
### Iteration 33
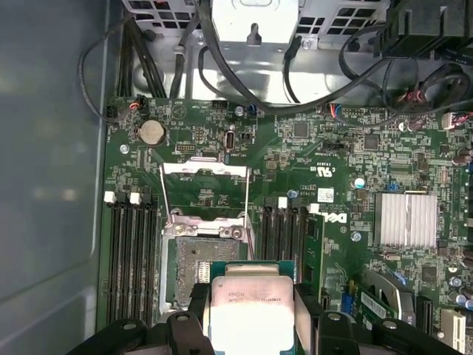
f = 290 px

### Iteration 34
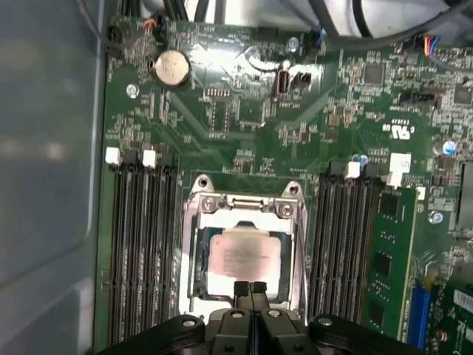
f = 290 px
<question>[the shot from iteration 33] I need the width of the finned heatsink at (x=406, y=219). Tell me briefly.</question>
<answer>In reality, the finned heatsink at (x=406, y=219) is 4.7 centimeters wide.</answer>
